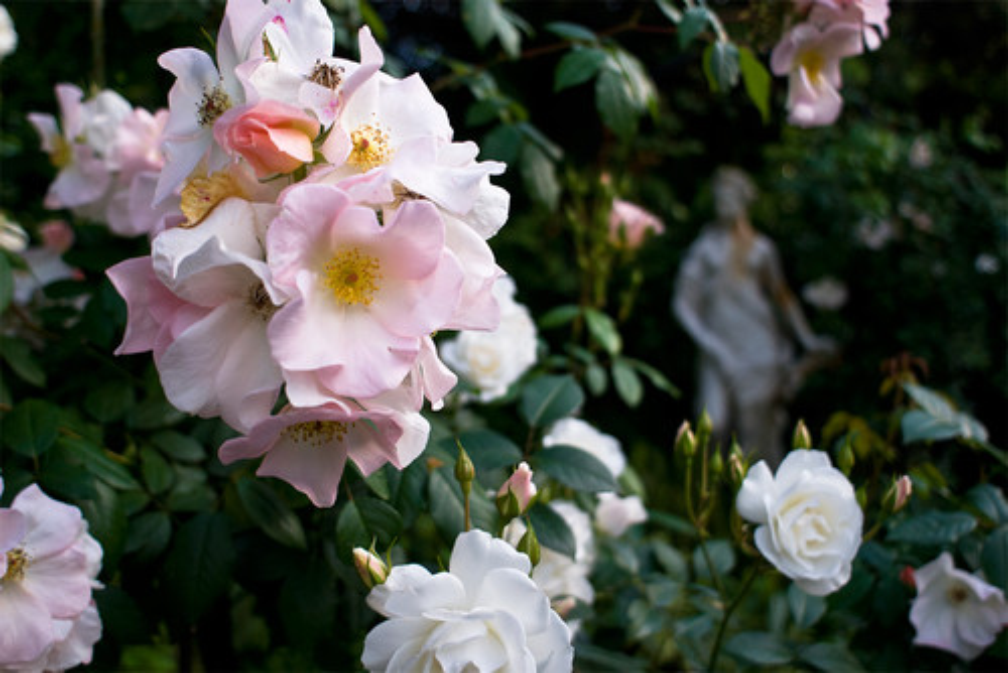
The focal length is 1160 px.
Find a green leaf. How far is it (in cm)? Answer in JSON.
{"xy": [198, 565], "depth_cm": 54.3}
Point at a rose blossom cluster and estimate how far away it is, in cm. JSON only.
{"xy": [105, 160], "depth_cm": 64.3}
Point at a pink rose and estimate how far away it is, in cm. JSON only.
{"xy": [269, 136], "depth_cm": 39.3}
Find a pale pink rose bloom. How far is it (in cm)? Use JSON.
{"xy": [230, 321], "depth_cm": 40.5}
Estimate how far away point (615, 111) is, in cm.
66.2
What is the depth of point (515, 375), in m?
0.691
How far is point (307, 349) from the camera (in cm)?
38.7
